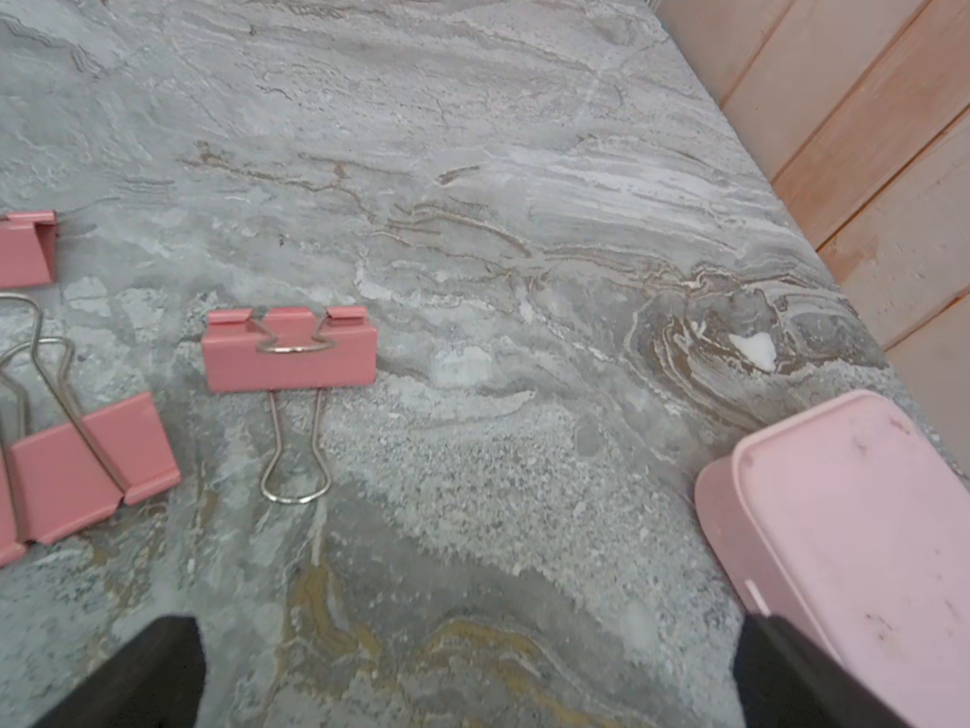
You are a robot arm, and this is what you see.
Input: Can you see if the pink case at column 943, row 611 is left of the fingertips? True or false?
Output: False
Input: How far is the pink case at column 943, row 611 from me, looking through this camera? No need to be exact. Answer in a sentence.
Output: The camera sees the pink case at column 943, row 611 at a depth of 7 inches.
